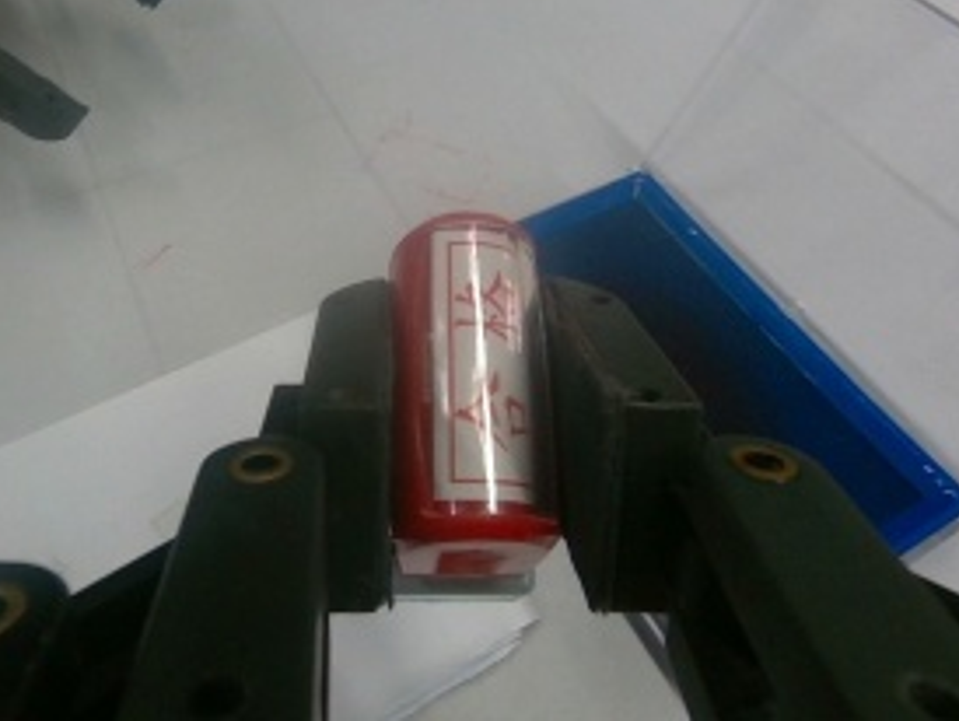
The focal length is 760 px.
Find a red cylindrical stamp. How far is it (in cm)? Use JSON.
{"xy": [463, 383], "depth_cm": 8.9}
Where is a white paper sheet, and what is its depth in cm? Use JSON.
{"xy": [92, 460], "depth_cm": 20.6}
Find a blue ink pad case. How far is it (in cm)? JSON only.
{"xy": [778, 390], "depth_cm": 20.7}
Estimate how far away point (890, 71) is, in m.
0.225
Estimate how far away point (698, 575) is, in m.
0.071
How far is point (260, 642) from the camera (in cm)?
5.1
